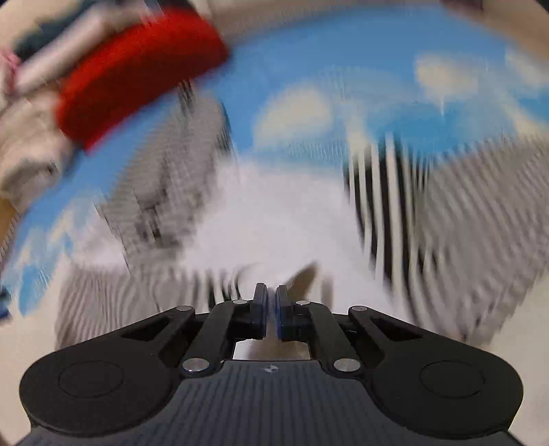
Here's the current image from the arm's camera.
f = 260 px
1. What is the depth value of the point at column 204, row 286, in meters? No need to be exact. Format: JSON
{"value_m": 0.26}
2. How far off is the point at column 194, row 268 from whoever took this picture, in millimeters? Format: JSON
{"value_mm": 271}
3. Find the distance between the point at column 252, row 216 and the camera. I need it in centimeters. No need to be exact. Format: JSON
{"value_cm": 28}
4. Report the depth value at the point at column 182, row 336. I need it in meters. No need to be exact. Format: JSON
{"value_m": 0.07}
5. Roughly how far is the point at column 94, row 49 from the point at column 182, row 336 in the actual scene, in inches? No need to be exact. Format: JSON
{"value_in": 36}
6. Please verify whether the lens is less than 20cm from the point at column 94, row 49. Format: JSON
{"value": false}
